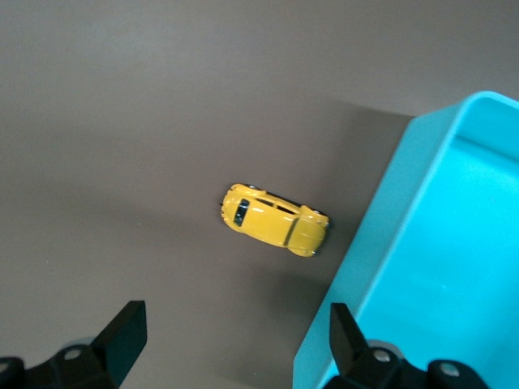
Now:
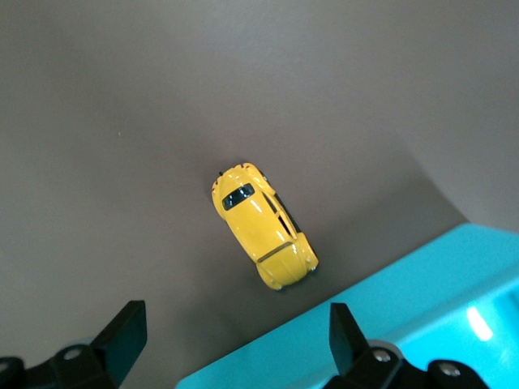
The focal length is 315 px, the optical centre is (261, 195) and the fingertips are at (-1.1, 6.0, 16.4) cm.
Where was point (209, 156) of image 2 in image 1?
[206, 197]
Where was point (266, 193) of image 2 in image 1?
[258, 197]
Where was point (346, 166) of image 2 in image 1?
[300, 139]
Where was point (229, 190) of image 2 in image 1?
[234, 211]
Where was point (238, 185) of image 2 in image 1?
[238, 204]
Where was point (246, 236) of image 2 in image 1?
[266, 234]
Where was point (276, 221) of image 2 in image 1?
[276, 211]
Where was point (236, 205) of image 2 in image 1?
[244, 218]
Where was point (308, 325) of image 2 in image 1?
[352, 268]
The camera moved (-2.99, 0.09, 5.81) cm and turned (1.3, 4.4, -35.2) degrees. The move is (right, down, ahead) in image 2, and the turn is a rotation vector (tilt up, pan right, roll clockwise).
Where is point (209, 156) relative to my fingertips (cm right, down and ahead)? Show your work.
Match in image 1: (206, 197)
Lens distortion: small
Without the rotation = (206, 197) rotated by (-1.3, -4.4, 35.2) degrees = (189, 164)
Shift in x = 189 − 209 = -20 px
Pixels from centre = 189 − 261 = -72 px
Depth = (focal length × move right − pixels from centre × move ahead) ÷ shift = (315 × (-2.99) − (-72) × 5.81) ÷ (-20) = (-941.85 − (-418.32)) ÷ (-20) = -523.53 ÷ (-20) = 26.2 cm
Right of the camera = (x − centre x) × depth ÷ focal length = (209 − 261) × 26.2 ÷ 315 = -4.3 cm
Down from the camera = (y − centre y) × depth ÷ focal length = (156 − 195) × 26.2 ÷ 315 = -3.2 cm
Offset = (right, down, depth) − fingertips = (-4.3, -3.2, 26.2) − (-1.1, 6.0, 16.4) = (-3.2, -9.2, 9.8) cm
Between the fingers? no
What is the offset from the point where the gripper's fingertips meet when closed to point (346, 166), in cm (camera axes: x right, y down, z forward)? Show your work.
Match in image 1: (300, 139)
Lens distortion: small
Without the rotation = (300, 139) rotated by (-1.3, -4.4, 35.2) degrees = (300, 172)
Shift in x = 300 − 346 = -46 px
Pixels from centre = 300 − 261 = 39 px
Depth = (focal length × move right − pixels from centre × move ahead) ÷ shift = (315 × (-2.99) − 39 × 5.81) ÷ (-46) = (-941.85 − 226.59) ÷ (-46) = -1168.44 ÷ (-46) = 25.4 cm
Right of the camera = (x − centre x) × depth ÷ focal length = (346 − 261) × 25.4 ÷ 315 = 6.9 cm
Down from the camera = (y − centre y) × depth ÷ focal length = (166 − 195) × 25.4 ÷ 315 = -2.3 cm
Offset = (right, down, depth) − fingertips = (6.9, -2.3, 25.4) − (-1.1, 6.0, 16.4) = (8.0, -8.3, 9.0) cm
Between the fingers? no
